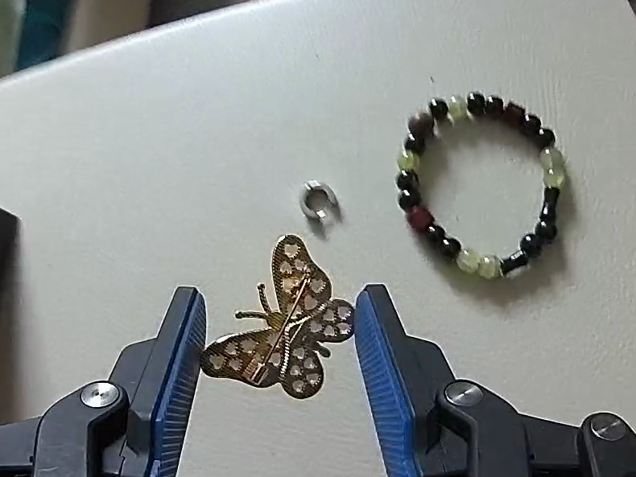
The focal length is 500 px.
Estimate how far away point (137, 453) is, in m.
0.07
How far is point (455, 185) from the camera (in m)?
0.17
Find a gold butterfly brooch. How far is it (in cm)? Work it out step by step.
Pixel: (285, 354)
Edges: (251, 385), (326, 274)
Size in the image = √((326 - 251)² + (385 - 274)²) = 134 px
Physical size ≈ 4.8 cm
Depth = focal length × physical size / size in the image = 500 × 4.8 / 134 = 17.9 cm
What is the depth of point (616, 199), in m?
0.14
